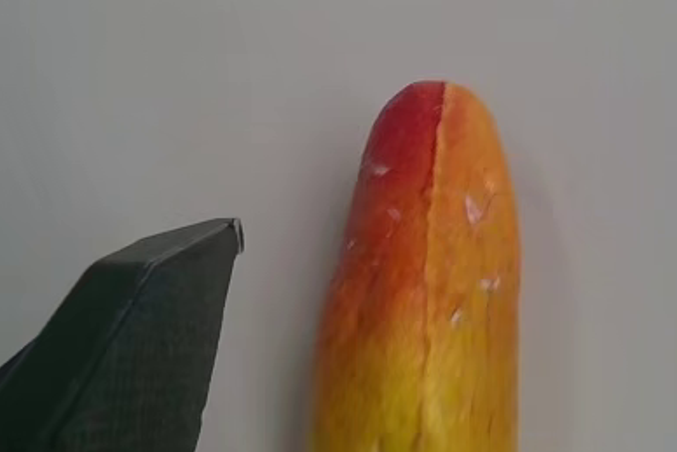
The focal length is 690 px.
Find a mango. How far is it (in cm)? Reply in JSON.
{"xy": [412, 339], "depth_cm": 13.1}
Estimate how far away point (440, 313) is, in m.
0.135
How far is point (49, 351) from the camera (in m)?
0.061
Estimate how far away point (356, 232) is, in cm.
15.4
